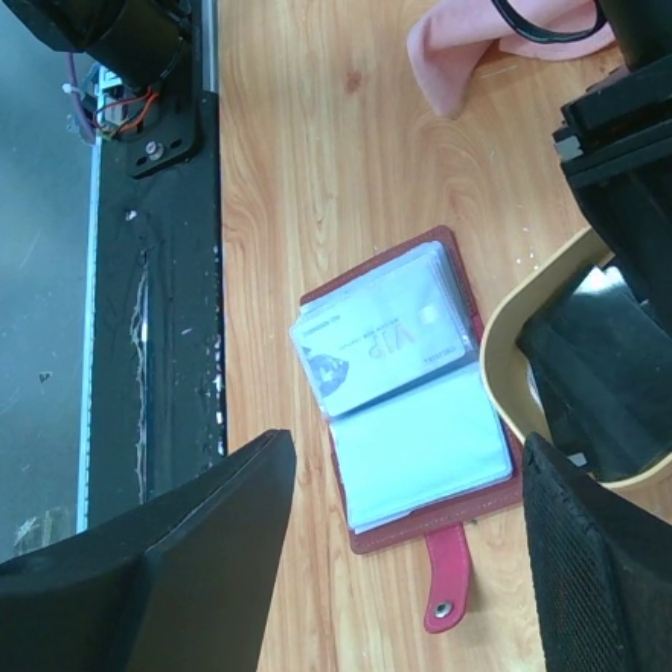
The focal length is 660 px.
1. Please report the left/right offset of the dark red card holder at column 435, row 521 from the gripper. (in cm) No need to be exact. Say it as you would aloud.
Right by one centimetre
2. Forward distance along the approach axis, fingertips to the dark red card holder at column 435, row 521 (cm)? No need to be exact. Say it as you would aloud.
Seven centimetres
